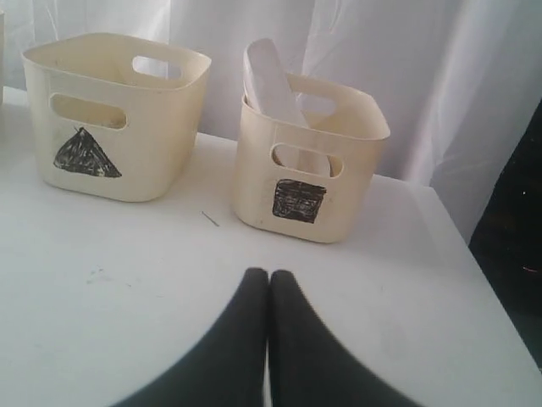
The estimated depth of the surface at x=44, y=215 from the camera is 47.0 cm.
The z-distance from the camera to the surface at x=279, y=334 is 8.6 cm.
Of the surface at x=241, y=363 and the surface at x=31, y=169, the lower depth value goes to the surface at x=241, y=363.
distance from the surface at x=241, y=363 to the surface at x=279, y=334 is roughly 1.7 cm
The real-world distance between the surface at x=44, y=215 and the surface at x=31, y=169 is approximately 11.7 cm.
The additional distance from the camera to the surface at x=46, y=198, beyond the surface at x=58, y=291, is 12.6 cm.
